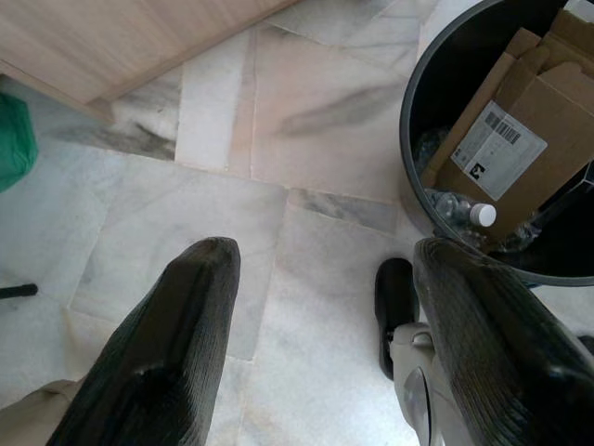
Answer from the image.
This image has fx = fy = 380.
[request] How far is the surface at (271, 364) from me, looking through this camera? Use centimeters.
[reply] Around 64 centimeters.
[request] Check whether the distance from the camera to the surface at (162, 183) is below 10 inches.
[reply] No.
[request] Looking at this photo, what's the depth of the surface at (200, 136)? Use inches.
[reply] The surface at (200, 136) sits about 29 inches away.
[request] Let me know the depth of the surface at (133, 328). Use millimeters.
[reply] 63 millimeters from the camera.
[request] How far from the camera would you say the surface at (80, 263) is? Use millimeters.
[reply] Around 748 millimeters.
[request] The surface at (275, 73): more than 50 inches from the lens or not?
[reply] No.
